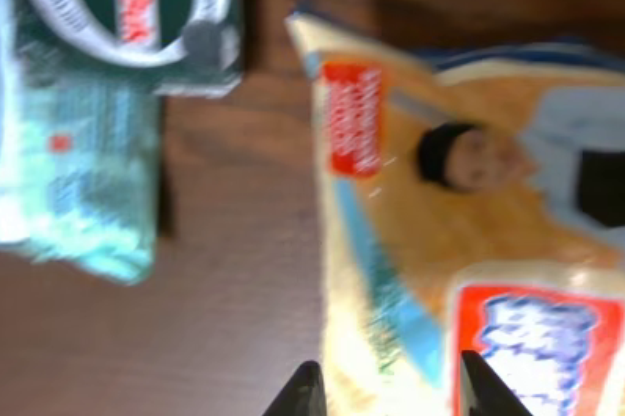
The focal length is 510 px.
[request] To reach the teal packet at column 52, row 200, does the snack bag at column 533, row 164 need to go left or right, judging by the image? Answer in JSON.
[reply] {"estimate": "left"}
[request] For the gripper to avoid the snack bag at column 533, row 164, is the correct image-space direction down or up? Answer in JSON.
[reply] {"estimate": "down"}
